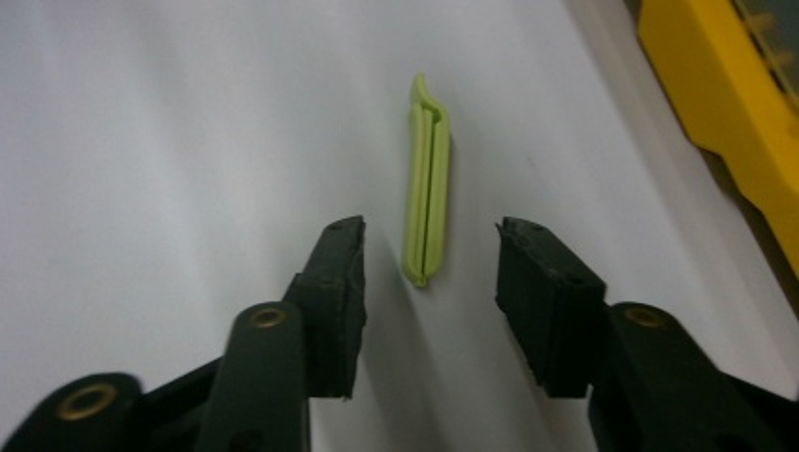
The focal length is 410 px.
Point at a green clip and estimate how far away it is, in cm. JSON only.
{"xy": [426, 179], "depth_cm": 12.5}
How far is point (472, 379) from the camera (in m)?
0.124
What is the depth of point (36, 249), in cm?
11.4
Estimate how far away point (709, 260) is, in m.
0.146
